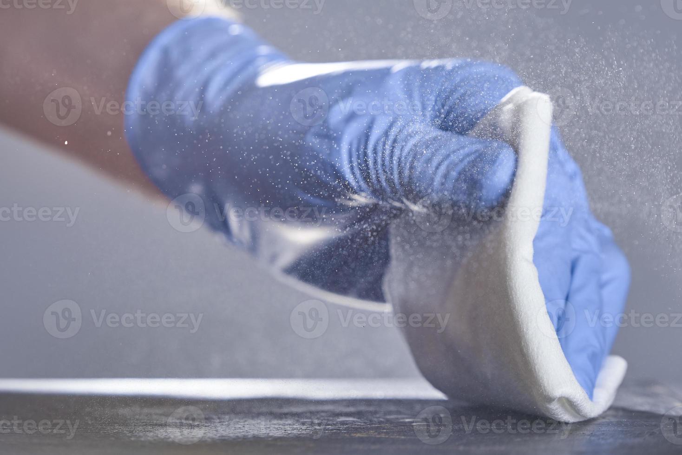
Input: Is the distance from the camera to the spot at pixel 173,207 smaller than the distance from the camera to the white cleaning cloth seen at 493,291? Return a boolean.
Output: False
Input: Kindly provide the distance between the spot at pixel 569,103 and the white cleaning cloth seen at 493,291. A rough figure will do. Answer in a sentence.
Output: As the crow flies, the spot at pixel 569,103 to the white cleaning cloth seen at 493,291 is 0.08 meters.
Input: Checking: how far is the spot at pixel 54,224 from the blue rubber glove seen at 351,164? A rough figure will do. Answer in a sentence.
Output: Going straight from the spot at pixel 54,224 to the blue rubber glove seen at 351,164 covers 0.12 meters.
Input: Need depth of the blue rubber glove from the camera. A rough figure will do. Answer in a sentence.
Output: As far as I can tell, the blue rubber glove is 0.26 meters from the camera.
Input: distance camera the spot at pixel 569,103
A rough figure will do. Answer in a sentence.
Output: The camera depth at the spot at pixel 569,103 is 0.26 meters.
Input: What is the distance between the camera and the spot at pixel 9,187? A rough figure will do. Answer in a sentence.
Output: The camera is separated from the spot at pixel 9,187 by 0.32 meters.
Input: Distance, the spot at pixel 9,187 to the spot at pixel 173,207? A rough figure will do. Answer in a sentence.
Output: The spot at pixel 173,207 lies at a distance from the spot at pixel 9,187 of about 0.07 meters.
